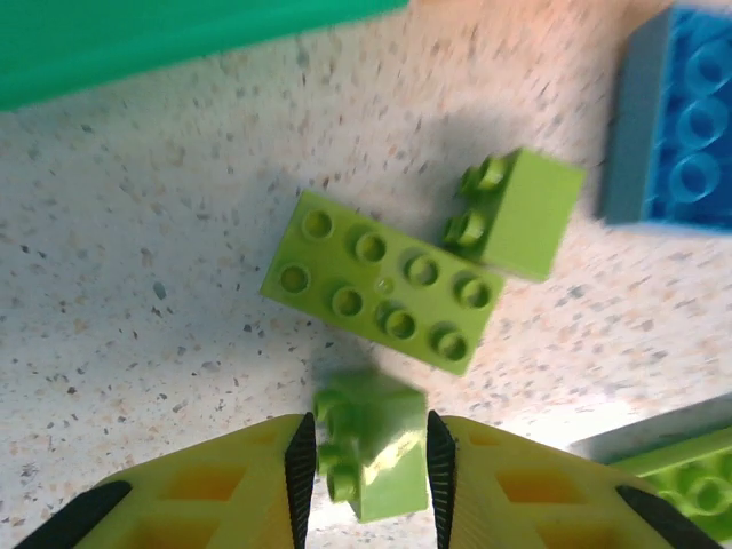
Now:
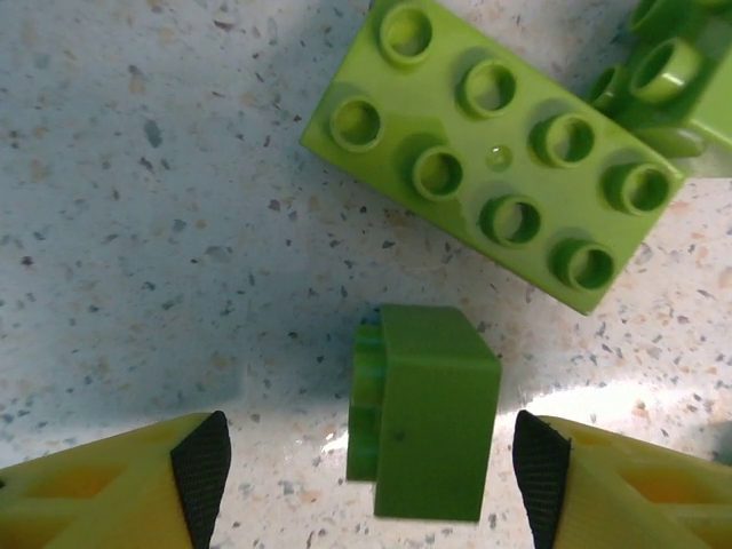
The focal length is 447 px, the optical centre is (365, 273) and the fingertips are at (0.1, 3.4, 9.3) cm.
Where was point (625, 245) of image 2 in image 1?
[474, 329]
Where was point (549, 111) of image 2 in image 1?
[411, 254]
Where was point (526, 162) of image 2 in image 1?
[403, 287]
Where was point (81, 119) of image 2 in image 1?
[110, 287]
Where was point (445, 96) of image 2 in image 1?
[345, 256]
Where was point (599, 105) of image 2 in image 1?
[447, 242]
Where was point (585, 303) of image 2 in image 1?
[458, 369]
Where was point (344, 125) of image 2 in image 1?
[286, 281]
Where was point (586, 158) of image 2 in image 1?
[438, 280]
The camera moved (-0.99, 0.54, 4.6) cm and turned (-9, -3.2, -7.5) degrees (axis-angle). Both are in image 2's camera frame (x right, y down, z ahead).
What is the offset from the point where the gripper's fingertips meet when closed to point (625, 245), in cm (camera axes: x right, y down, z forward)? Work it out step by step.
Match in image 1: (474, 329)
Lens distortion: small
Without the rotation = (474, 329) rotated by (9, 3.2, 7.5) degrees = (496, 274)
Parallax in x = 496 - 625 = -129 px
Pixels from centre = 496 - 365 = 131 px
Depth = (focal length × move right - pixels from centre × move ahead) / parallax = (447 × (-0.99) - 131 × 4.6) / (-129) = (-442.53 - 602.6) / (-129) = -1045.13 / (-129) = 8.1 cm
Right of the camera = (x - centre x) × depth / focal length = (625 - 365) × 8.1 / 447 = 4.7 cm
Down from the camera = (y - centre y) × depth / focal length = (245 - 273) × 8.1 / 447 = -0.5 cm
From the fingertips = (right, down, depth) - fingertips = (4.7, -0.5, 8.1) - (0.1, 3.4, 9.3) = (4.6, -3.9, -1.2) cm
Between the fingers? no
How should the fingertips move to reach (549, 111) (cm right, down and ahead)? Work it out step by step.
Match in image 1: (411, 254)
Lens distortion: small
Without the rotation = (411, 254) rotated by (9, 3.2, 7.5) degrees = (444, 190)
Parallax in x = 444 - 549 = -105 px
Pixels from centre = 444 - 365 = 79 px
Depth = (focal length × move right - pixels from centre × move ahead) / parallax = (447 × (-0.99) - 79 × 4.6) / (-105) = (-442.53 - 363.4) / (-105) = -805.93 / (-105) = 7.7 cm
Right of the camera = (x - centre x) × depth / focal length = (549 - 365) × 7.7 / 447 = 3.2 cm
Down from the camera = (y - centre y) × depth / focal length = (111 - 273) × 7.7 / 447 = -2.8 cm
From the fingertips = (right, down, depth) - fingertips = (3.2, -2.8, 7.7) - (0.1, 3.4, 9.3) = (3.1, -6.2, -1.6) cm
Between the fingers? no
